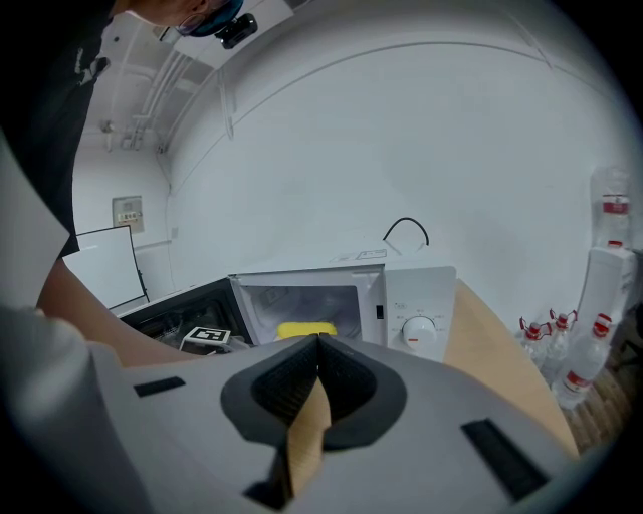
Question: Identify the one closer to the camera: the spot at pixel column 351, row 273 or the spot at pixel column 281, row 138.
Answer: spot at pixel column 351, row 273

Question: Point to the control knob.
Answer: column 420, row 328

